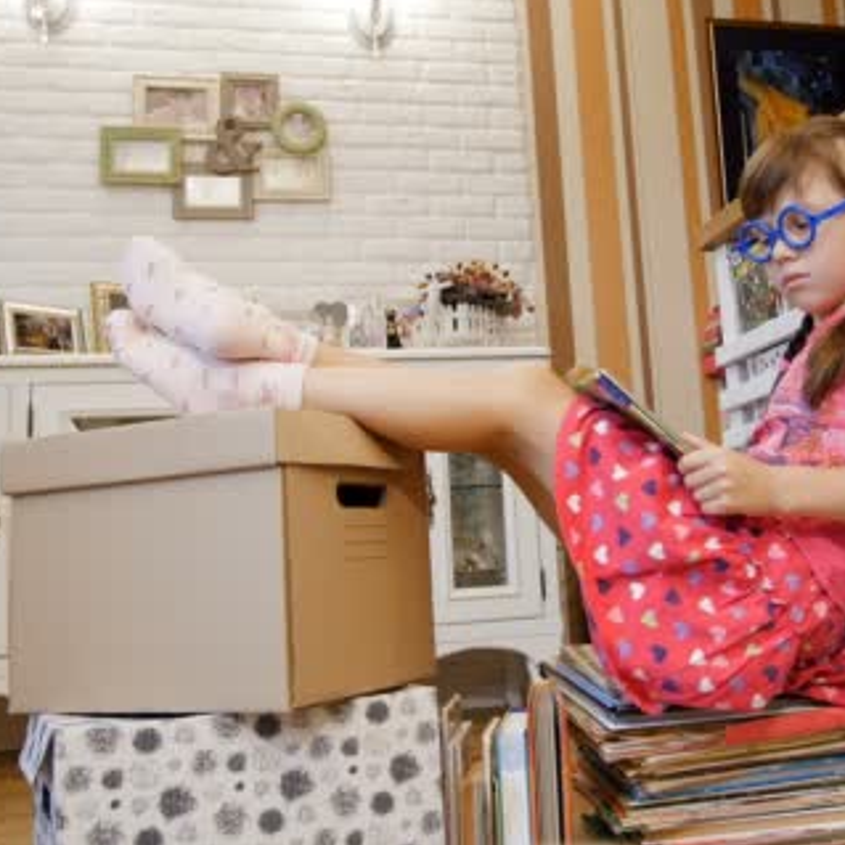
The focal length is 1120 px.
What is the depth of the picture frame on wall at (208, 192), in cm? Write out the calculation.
Edge pixels: (173, 195), (253, 195)
Real size ≈ 22.5 cm
Size in pixels = 253 − 173 = 80 px
Depth = focal length × real size ÷ size in pixels = 1120 × 22.5 ÷ 80 = 315.0 cm
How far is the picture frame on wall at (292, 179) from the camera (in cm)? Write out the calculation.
Edge pixels: (254, 176), (332, 176)
Real size ≈ 22.4 cm
Size in pixels = 332 − 254 = 78 px
Depth = focal length × real size ÷ size in pixels = 1120 × 22.4 ÷ 78 = 321.6 cm
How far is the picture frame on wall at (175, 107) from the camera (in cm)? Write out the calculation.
Edge pixels: (132, 107), (219, 107)
Real size ≈ 24.5 cm
Size in pixels = 219 − 132 = 87 px
Depth = focal length × real size ÷ size in pixels = 1120 × 24.5 ÷ 87 = 315.4 cm
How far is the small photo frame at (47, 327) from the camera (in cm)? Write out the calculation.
Edge pixels: (2, 327), (83, 327)
Real size ≈ 20.5 cm
Size in pixels = 83 − 2 = 81 px
Depth = focal length × real size ÷ size in pixels = 1120 × 20.5 ÷ 81 = 283.5 cm
